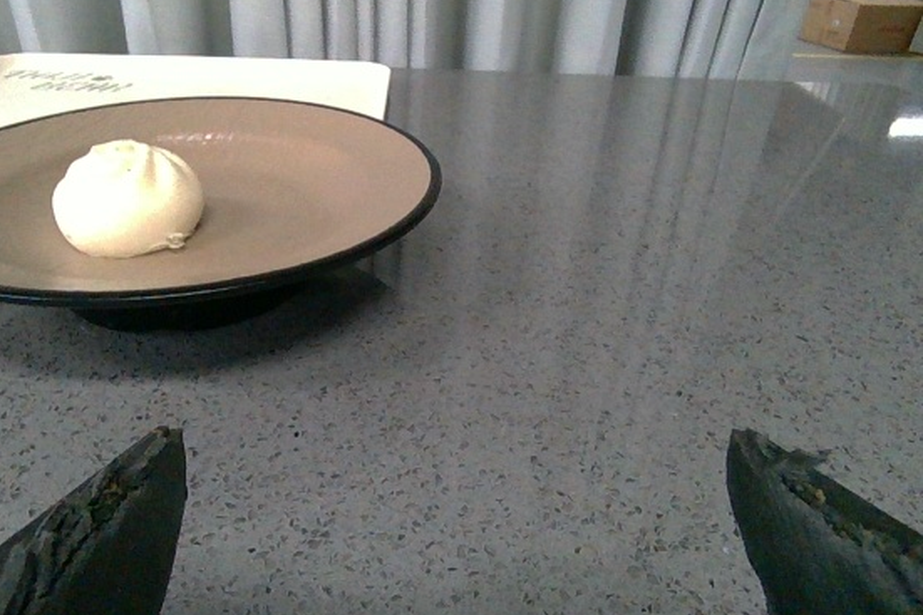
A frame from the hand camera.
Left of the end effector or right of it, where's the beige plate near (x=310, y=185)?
left
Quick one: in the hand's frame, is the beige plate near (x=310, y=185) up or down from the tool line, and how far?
Down 46 mm.
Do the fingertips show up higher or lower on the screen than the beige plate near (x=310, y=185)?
Lower.
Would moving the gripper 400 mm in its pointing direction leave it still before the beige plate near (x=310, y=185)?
No.
